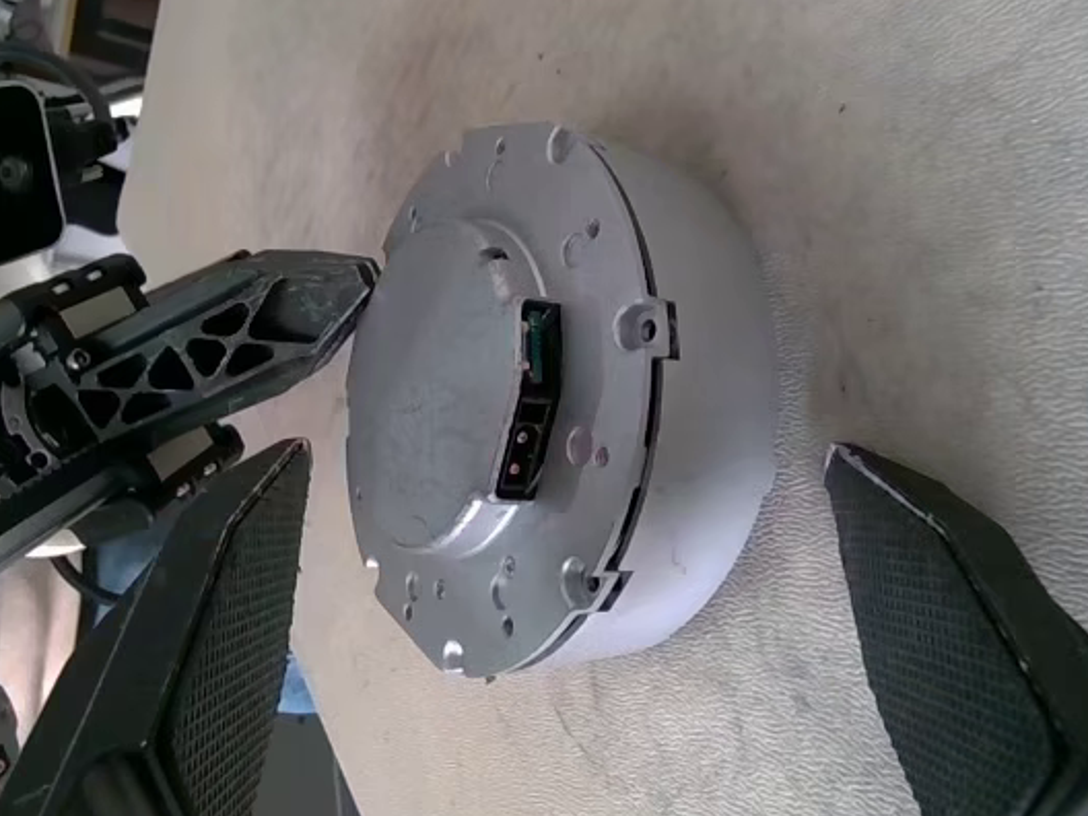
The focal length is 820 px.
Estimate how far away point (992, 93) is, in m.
0.10
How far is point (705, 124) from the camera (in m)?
0.14
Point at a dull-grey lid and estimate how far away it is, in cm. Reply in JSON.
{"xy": [460, 411], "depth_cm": 11.9}
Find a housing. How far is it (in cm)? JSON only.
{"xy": [685, 450], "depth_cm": 10.3}
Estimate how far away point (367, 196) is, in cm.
25.3
